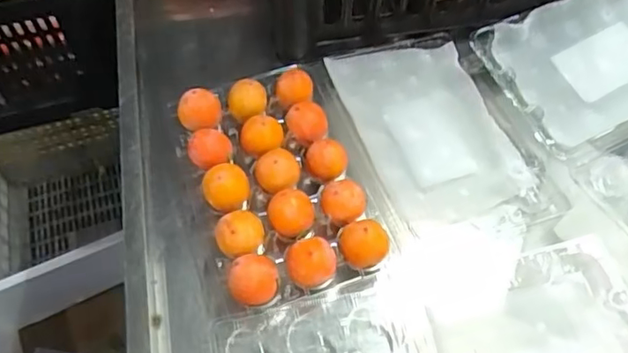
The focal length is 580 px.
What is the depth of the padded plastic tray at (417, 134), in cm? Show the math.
Edge pixels: (391, 51), (518, 250)
Real size: about 22.7 cm
Apparent size = sqrt((518 - 391)^2 + (250 - 51)^2) = 236 px
Depth = focal length * real size / apparent size = 580 * 22.7 / 236 = 55.8 cm
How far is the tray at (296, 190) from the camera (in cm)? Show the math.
Edge pixels: (250, 77), (293, 299)
Real size: about 20.4 cm
Apparent size = sqrt((293 - 250)^2 + (299 - 77)^2) = 226 px
Depth = focal length * real size / apparent size = 580 * 20.4 / 226 = 52.4 cm
